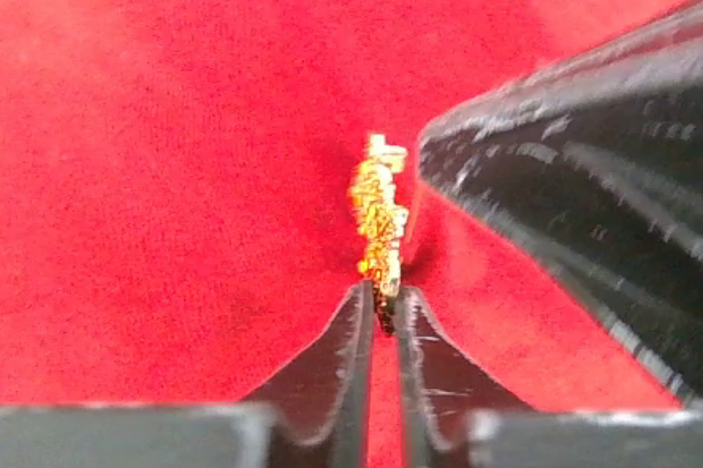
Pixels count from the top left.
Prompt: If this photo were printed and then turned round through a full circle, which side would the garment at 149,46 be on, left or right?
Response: Left

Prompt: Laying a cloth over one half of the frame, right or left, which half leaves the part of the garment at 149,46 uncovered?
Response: Right

